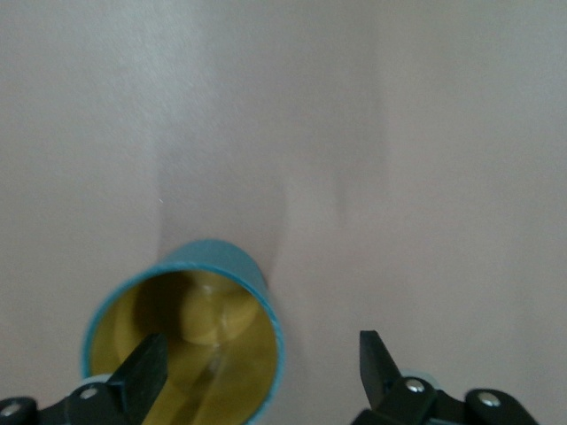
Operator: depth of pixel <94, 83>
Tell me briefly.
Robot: Relative to the camera, pixel <94, 83> sits at a depth of 21.7 cm.
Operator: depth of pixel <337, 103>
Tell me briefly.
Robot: Relative to the camera, pixel <337, 103> sits at a depth of 23.8 cm.
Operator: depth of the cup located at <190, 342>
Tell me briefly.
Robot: Relative to the camera, the cup located at <190, 342> sits at a depth of 22.8 cm.
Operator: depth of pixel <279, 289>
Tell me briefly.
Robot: Relative to the camera, pixel <279, 289> sits at a depth of 23.9 cm.
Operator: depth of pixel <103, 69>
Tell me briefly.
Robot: Relative to the camera, pixel <103, 69> sits at a depth of 21.8 cm.
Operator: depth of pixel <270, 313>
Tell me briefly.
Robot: Relative to the camera, pixel <270, 313> sits at a depth of 19.1 cm.
